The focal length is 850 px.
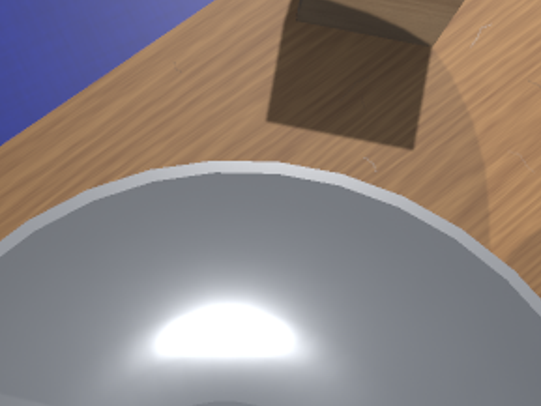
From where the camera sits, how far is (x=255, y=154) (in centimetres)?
27.1

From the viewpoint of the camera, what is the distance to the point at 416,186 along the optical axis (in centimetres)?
27.5

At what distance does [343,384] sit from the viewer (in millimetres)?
245

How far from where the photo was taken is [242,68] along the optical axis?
279 millimetres

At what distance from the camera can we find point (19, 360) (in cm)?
21.7

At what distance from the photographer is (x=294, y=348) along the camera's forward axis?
24.5cm

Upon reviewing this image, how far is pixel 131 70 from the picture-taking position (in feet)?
0.90

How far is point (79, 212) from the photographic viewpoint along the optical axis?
196 millimetres
